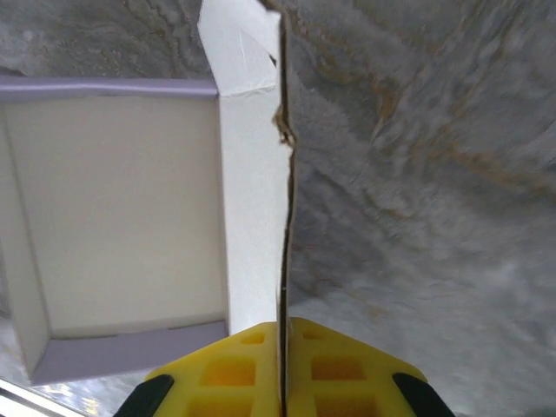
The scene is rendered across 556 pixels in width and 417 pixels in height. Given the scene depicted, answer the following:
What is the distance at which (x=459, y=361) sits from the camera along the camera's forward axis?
25.4 cm

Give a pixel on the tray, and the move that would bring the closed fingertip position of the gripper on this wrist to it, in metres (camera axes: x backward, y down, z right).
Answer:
(130, 208), offset (-0.148, -0.035, -0.107)

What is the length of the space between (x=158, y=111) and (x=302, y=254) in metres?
0.153

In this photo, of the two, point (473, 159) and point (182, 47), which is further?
point (182, 47)

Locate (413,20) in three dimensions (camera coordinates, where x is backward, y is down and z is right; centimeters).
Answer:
(-24.9, -14.0, 9.9)

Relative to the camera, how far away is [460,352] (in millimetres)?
253

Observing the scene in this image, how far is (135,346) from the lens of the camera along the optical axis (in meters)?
0.265

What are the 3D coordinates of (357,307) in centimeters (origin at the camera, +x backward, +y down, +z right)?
(-27.1, 7.9, 6.3)

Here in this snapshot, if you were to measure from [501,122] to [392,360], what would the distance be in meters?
0.236

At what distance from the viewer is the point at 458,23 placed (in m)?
0.242

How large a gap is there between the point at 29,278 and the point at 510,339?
1.127ft

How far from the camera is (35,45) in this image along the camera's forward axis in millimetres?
336

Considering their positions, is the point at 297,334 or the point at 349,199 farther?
the point at 349,199

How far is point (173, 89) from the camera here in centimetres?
20.7

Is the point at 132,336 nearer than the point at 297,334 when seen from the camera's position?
No

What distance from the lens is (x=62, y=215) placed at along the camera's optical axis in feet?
0.757

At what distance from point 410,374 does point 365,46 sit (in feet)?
0.833

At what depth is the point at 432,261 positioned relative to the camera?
0.838ft
